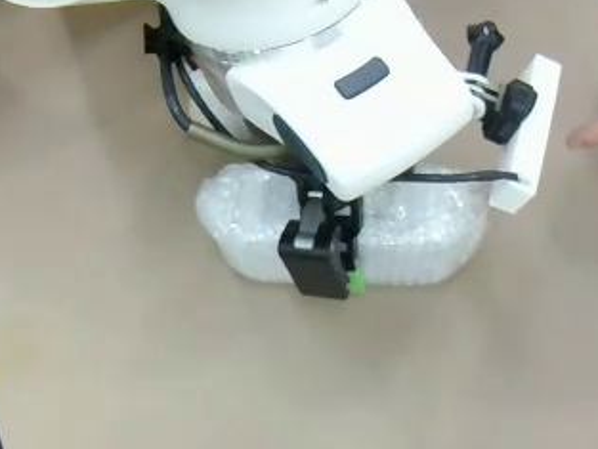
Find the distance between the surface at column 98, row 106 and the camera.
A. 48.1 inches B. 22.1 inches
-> B. 22.1 inches
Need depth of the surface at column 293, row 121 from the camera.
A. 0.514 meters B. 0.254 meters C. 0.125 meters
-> B. 0.254 meters
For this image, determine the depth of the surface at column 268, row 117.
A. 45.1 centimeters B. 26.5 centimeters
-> B. 26.5 centimeters
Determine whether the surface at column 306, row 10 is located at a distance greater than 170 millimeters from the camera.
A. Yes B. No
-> A. Yes
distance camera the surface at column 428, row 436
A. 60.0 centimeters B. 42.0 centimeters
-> B. 42.0 centimeters
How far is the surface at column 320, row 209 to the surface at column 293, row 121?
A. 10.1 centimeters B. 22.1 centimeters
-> A. 10.1 centimeters
